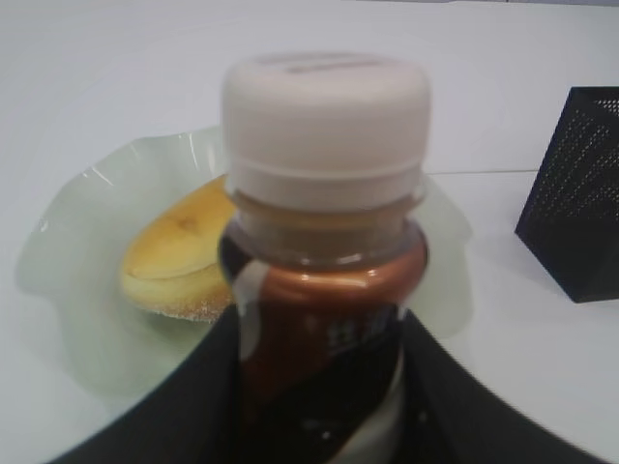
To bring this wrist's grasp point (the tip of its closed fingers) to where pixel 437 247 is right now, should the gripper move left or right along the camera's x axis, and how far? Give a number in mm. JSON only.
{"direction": "right", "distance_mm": 66}

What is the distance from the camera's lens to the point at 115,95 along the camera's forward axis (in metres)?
0.483

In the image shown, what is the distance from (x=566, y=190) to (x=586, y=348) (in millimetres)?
91

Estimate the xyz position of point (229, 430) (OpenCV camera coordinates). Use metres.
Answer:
(-0.015, 0.041, 0.092)

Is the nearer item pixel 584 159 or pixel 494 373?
pixel 494 373

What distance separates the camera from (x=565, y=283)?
0.293 metres

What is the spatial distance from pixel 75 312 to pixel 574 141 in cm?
27.6

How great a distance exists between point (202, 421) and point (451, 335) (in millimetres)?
214

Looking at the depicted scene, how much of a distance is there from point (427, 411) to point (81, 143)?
15.55 inches

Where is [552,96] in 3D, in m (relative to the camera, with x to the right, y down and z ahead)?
(0.279, -0.138, 0.553)

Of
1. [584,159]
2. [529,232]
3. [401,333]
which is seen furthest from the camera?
[529,232]

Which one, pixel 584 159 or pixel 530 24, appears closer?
pixel 584 159

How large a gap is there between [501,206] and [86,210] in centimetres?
28.7

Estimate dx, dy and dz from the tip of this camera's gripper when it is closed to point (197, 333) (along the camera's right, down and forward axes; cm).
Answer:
(-5.9, 2.8, 12.0)

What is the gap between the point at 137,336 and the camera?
0.718 feet

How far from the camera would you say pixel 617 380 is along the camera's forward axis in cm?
24.4

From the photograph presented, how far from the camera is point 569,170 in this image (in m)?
0.283

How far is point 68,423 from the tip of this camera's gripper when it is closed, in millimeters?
149

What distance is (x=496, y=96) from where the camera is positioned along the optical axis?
0.544 metres

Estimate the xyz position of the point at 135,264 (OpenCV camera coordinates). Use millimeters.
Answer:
(-76, 21, 208)

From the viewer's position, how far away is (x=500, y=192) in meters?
0.382

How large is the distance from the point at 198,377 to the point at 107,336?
0.140m

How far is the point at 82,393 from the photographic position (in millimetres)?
219

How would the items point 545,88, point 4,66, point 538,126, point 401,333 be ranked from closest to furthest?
point 401,333 < point 538,126 < point 4,66 < point 545,88

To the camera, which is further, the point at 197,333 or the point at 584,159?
the point at 584,159

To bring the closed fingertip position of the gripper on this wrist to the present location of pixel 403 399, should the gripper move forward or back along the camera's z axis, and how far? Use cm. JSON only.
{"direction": "back", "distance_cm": 2.2}

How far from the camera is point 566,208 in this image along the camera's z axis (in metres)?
0.288
